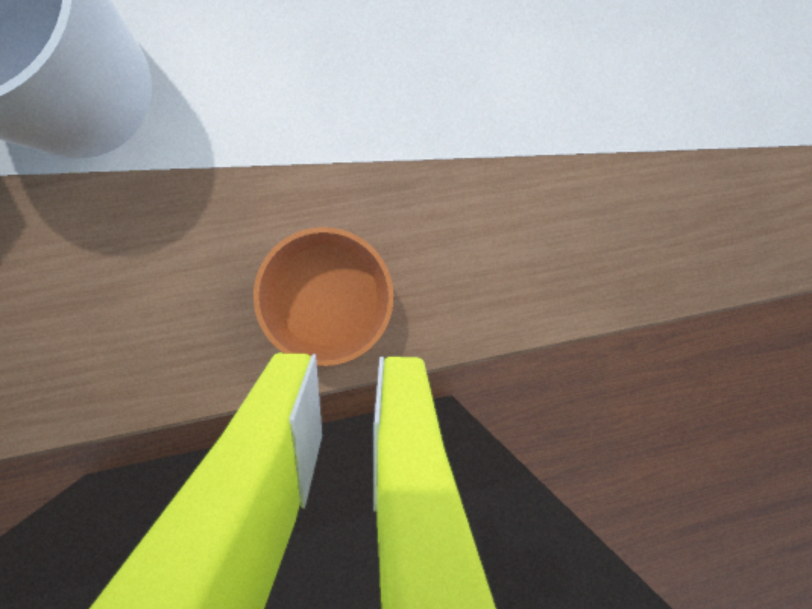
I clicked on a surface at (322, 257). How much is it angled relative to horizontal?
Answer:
0°
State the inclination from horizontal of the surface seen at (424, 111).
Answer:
0°
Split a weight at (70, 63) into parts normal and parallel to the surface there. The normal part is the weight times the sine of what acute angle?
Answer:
3°
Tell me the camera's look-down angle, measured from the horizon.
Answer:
80°
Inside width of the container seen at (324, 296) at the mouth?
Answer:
2 inches
